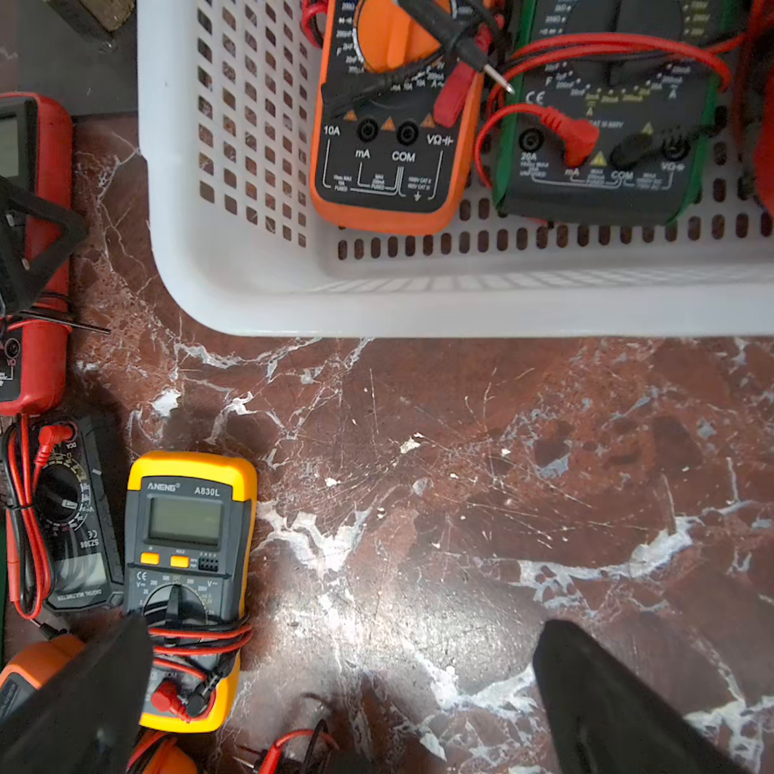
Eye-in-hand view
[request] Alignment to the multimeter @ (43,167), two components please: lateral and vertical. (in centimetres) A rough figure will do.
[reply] Left by 19 cm, up by 8 cm.
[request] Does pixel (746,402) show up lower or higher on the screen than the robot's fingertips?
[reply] Higher.
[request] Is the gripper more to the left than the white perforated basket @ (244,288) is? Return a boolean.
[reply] False
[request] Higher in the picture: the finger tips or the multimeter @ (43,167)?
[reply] The multimeter @ (43,167).
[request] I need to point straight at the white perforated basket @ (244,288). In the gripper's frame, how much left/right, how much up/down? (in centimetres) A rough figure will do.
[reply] Left by 4 cm, up by 4 cm.
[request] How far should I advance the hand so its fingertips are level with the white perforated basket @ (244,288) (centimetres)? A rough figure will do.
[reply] 10 cm.
